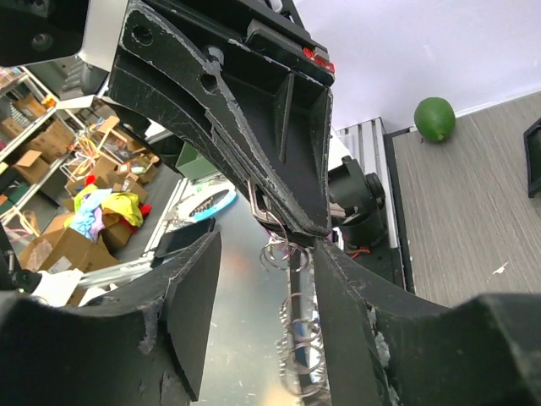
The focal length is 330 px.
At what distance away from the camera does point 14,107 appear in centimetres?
330.9

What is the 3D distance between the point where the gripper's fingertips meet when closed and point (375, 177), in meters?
0.310

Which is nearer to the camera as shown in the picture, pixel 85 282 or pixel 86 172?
pixel 85 282

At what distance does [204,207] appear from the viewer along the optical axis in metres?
0.791

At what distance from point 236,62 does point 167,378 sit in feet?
0.432

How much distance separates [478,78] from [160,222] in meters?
0.781

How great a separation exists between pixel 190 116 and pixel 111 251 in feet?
9.241

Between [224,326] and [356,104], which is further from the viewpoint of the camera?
[356,104]

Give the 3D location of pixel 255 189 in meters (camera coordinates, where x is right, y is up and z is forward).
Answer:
(-0.007, 0.006, 0.145)

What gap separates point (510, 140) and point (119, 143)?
145.52 inches

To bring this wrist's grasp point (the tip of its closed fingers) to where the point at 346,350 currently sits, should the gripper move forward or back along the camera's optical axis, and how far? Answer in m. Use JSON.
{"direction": "back", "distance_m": 0.064}

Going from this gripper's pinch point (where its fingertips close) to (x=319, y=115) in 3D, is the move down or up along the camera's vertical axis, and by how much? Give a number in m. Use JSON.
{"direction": "up", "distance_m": 0.062}

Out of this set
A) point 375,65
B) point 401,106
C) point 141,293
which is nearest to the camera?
point 141,293

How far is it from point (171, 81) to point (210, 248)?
0.080 meters

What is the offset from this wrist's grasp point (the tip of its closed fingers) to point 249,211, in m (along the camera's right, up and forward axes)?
(-0.044, 0.000, 0.563)

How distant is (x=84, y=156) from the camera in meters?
3.475

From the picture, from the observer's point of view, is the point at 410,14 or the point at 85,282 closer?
the point at 410,14

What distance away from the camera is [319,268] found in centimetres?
12.7

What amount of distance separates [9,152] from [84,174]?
72.1 cm

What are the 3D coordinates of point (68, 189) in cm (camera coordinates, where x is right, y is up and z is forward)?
(-197.7, 13.2, 318.4)

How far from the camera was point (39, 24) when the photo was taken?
0.144 m

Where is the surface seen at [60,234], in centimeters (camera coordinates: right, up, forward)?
(-145.1, -22.0, 225.2)

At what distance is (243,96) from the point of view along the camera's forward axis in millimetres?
157

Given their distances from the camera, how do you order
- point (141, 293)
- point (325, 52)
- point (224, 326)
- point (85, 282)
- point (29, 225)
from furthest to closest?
point (29, 225)
point (85, 282)
point (224, 326)
point (325, 52)
point (141, 293)

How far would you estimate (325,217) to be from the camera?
0.470ft

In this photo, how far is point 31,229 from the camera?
3.021 metres

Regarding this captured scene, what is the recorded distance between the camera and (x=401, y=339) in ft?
0.167
